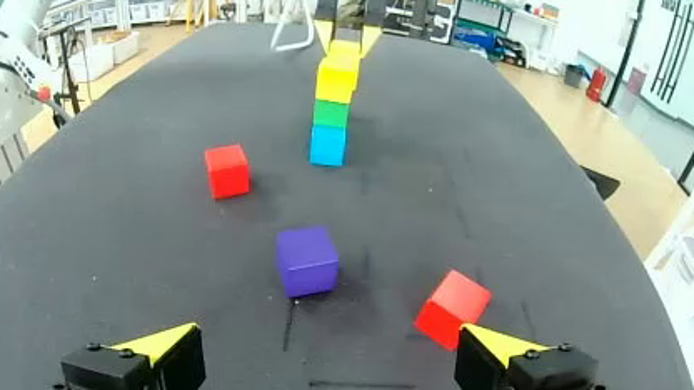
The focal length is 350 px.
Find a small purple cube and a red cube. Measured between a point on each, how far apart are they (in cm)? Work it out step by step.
Small purple cube: pixel (307, 259), depth ≈ 19.7 cm
Red cube: pixel (459, 300), depth ≈ 18.3 cm
Offset across the image ≈ 8.7 cm
Depth offset = 19.7 − 18.3 = 1.4 cm
Straight-line distance = √(offset across the image² + depth offset²) = √(8.7² + 1.4²) = 8.8 cm
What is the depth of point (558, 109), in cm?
281.8
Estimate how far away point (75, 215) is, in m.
0.233
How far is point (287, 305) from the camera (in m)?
0.204
